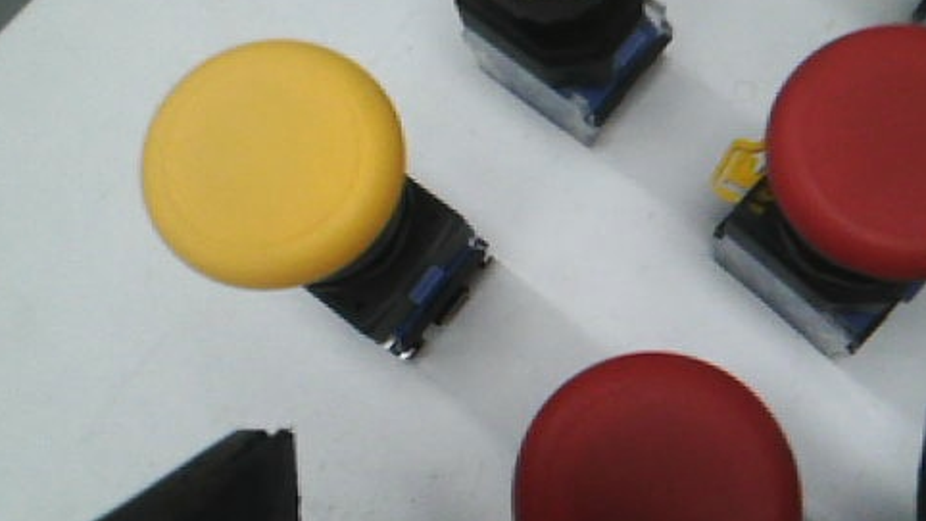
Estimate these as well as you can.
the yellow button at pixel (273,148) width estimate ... 3.8 cm
